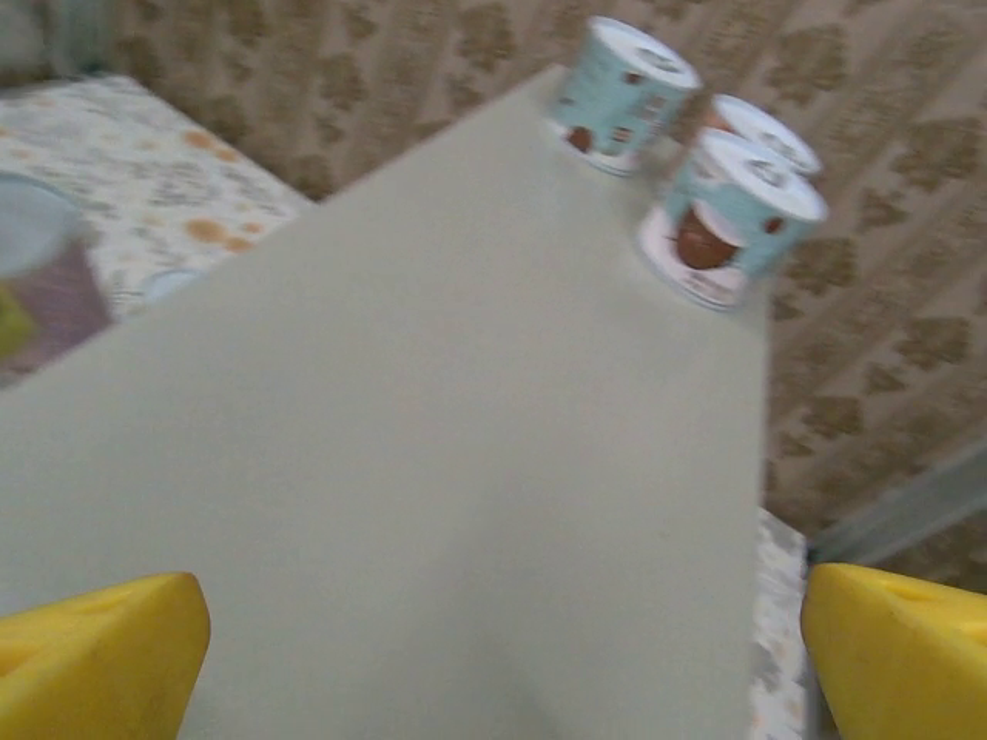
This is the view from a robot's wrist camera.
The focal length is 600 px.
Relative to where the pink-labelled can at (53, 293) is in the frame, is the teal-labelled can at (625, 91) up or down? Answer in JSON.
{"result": "up"}
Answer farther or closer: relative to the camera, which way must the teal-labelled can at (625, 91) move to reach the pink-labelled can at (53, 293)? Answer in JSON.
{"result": "closer"}
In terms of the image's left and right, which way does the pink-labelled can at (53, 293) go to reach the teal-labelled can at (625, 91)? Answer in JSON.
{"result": "right"}
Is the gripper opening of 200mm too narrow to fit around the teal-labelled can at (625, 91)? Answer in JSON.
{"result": false}
